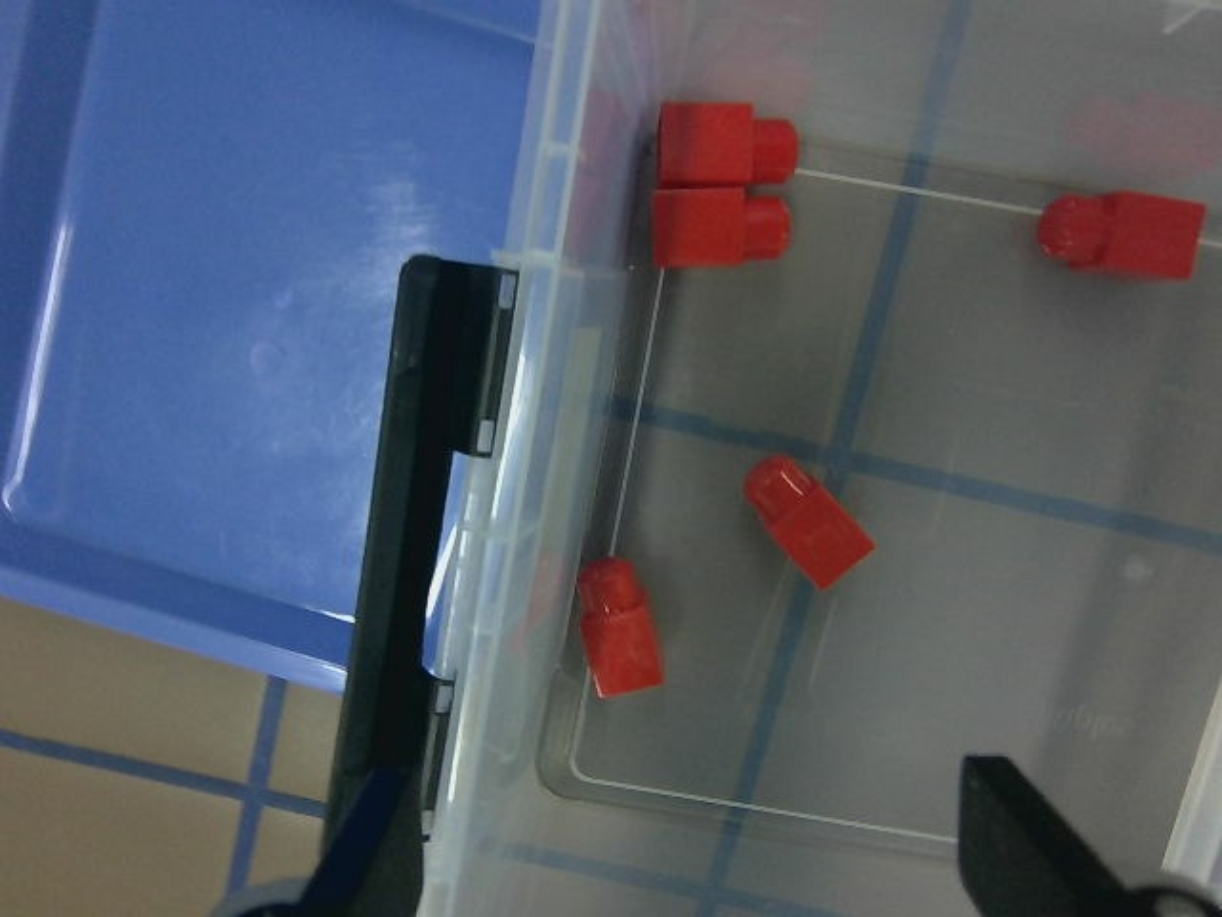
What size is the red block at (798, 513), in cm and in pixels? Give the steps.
True size ~ 5.8 cm
Edge pixels: (755, 466), (849, 569)
Apparent size = sqrt((849 - 755)**2 + (569 - 466)**2) = 139 px
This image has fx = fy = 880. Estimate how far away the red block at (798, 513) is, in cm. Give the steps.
Depth = focal length * true size / apparent size = 880 * 5.8 / 139 = 36.7 cm
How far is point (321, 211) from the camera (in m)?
0.37
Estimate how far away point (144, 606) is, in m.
0.39
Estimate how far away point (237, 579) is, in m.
0.40
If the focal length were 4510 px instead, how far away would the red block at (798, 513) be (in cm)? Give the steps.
Depth = focal length * true size / apparent size = 4510 * 5.8 / 139 = 188.2 cm
